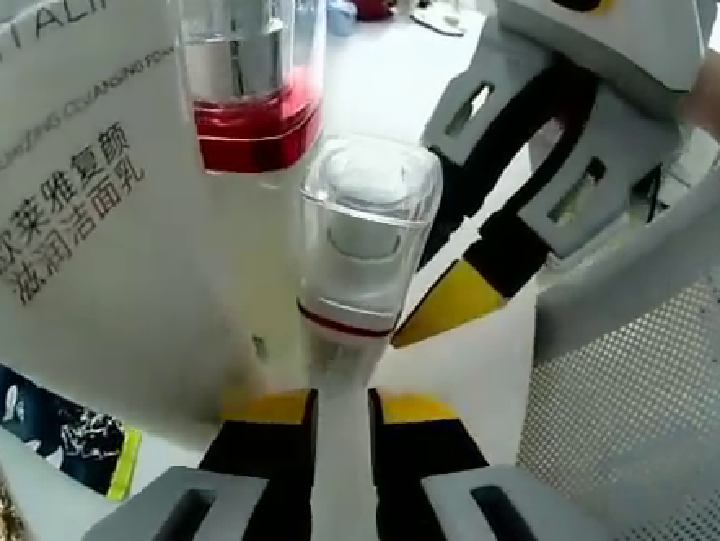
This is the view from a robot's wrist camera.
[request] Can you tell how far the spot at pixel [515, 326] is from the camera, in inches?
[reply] It's about 8 inches away.
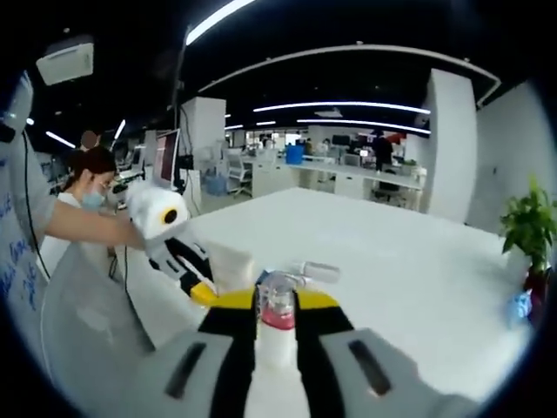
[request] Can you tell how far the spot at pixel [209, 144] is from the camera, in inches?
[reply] It's about 166 inches away.
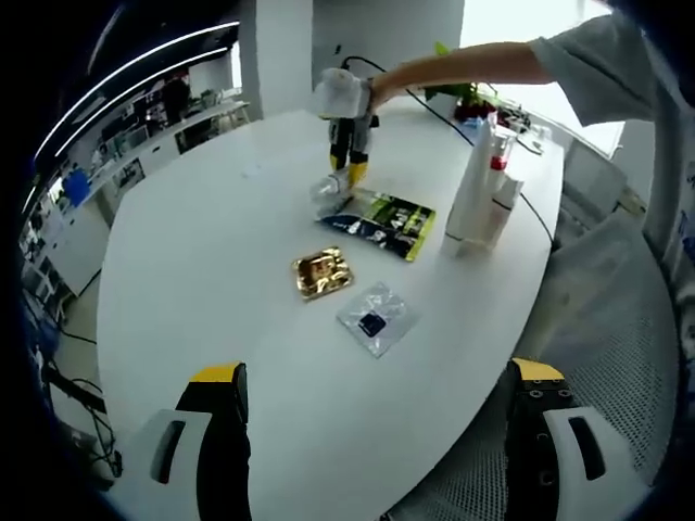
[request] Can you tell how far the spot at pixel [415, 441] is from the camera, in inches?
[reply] It's about 6 inches away.
